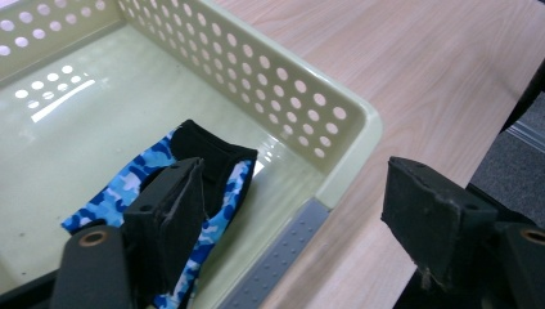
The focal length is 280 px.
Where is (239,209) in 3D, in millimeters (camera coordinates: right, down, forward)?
(-24, 40, 205)

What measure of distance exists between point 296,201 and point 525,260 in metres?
0.160

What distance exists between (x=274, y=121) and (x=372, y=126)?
0.300 feet

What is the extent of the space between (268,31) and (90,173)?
0.221m

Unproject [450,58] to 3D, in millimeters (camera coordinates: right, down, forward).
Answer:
(197, -106, 306)

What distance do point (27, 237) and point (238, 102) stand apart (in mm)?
176

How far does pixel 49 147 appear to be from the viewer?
217mm

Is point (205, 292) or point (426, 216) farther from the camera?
point (205, 292)

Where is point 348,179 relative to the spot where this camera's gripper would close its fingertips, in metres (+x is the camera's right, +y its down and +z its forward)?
(0.027, 0.004, 0.020)

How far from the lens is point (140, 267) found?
2.63 inches

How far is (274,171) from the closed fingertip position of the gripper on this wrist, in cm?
10.9

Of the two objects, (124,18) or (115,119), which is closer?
(115,119)

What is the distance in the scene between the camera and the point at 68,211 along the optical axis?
7.66 inches

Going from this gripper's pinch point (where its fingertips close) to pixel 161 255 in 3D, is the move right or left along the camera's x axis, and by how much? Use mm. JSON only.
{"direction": "left", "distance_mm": 36}

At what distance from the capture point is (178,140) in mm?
196

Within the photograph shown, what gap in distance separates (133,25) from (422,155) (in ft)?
1.000

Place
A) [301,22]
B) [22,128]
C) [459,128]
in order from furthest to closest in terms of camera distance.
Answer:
[301,22] → [459,128] → [22,128]

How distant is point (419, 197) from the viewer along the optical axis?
0.079m

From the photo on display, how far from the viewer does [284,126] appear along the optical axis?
217mm

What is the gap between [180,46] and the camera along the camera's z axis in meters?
0.246

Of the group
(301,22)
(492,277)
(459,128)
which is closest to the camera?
(492,277)

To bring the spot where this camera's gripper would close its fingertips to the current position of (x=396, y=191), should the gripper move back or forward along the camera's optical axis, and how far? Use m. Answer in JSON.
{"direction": "back", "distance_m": 0.023}

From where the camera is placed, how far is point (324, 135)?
19.1cm

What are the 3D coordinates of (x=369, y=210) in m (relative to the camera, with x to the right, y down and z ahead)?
(0.075, 0.043, 0.214)

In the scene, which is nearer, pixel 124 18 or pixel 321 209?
pixel 321 209

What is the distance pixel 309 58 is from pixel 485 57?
203mm

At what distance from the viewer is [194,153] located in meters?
0.193
